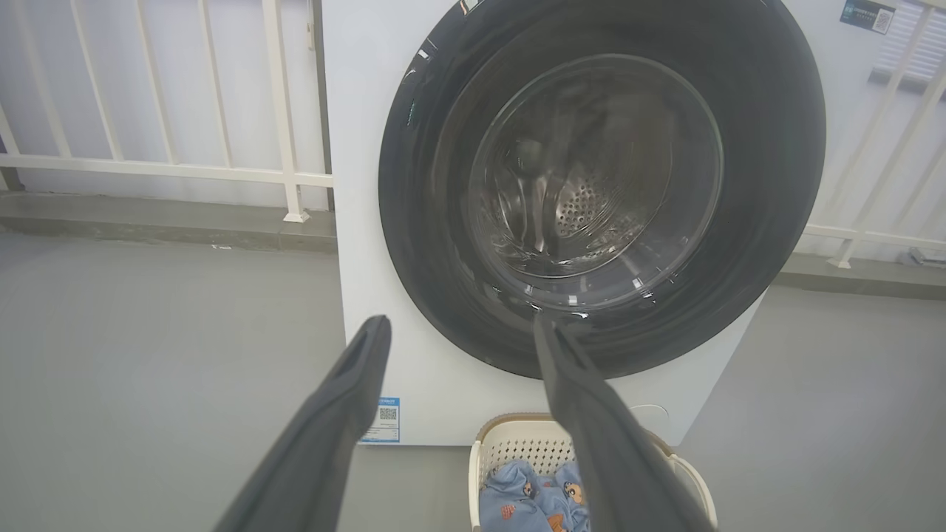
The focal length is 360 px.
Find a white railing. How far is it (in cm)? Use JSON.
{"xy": [162, 171], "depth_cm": 119.6}
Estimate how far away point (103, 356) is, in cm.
75.2
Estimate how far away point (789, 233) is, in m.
0.406
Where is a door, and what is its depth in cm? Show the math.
Position in the image: (768, 185)
Opposite edges: (378, 188), (817, 188)
Size in pixels = 817 - 378 = 439 px
Physical size ≈ 47.4 cm
Distance from the camera = focal length × physical size / size in pixels = 360 × 47.4 / 439 = 38.9 cm
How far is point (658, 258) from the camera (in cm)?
49.2
